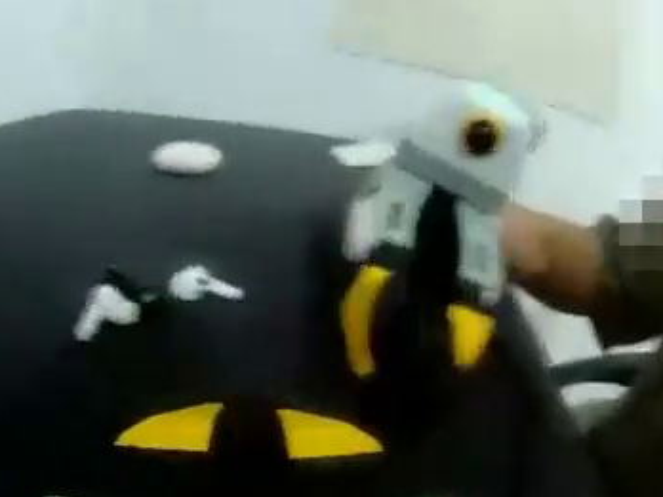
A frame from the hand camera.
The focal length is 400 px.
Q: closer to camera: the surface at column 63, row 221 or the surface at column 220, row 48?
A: The surface at column 63, row 221
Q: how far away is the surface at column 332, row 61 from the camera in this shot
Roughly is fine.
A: 62 centimeters
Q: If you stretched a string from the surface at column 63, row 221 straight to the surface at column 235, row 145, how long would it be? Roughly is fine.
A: 30 centimeters
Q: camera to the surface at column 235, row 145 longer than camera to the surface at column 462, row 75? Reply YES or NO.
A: NO
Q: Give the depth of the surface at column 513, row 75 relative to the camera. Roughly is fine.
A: 63 centimeters
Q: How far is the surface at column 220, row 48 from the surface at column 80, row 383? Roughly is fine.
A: 62 centimeters
